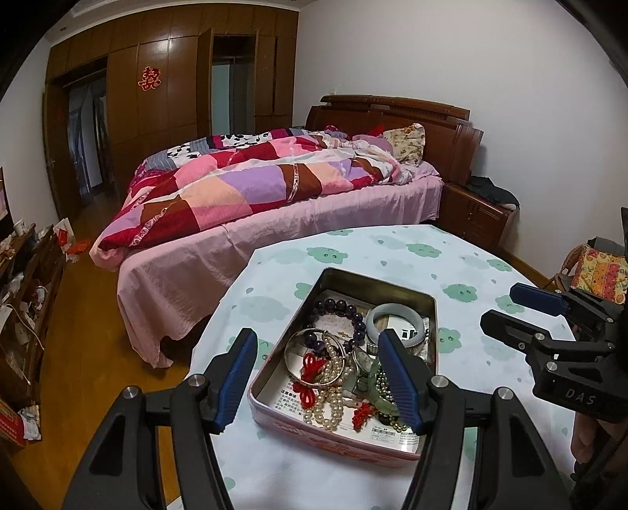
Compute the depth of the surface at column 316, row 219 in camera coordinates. Approximately 95.8 cm.
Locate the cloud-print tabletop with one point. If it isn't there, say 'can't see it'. column 463, row 275
